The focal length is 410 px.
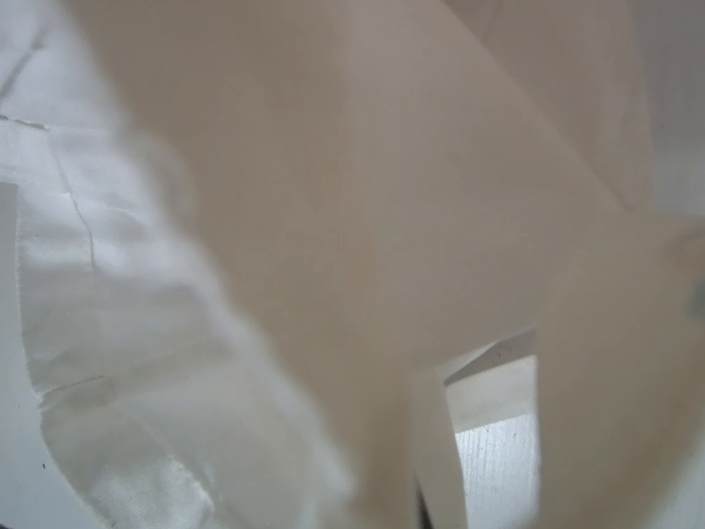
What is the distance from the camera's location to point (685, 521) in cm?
22.4

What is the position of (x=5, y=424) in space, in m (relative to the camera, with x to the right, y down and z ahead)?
(-0.303, 0.128, 0.388)

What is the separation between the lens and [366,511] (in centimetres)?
7.7

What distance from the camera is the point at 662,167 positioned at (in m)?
0.204

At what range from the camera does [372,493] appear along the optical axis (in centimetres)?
8.6

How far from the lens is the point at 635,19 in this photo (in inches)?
7.84

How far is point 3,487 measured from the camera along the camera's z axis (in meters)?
0.402

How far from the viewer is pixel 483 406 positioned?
0.812 feet

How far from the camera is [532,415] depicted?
240mm

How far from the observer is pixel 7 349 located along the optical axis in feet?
1.228
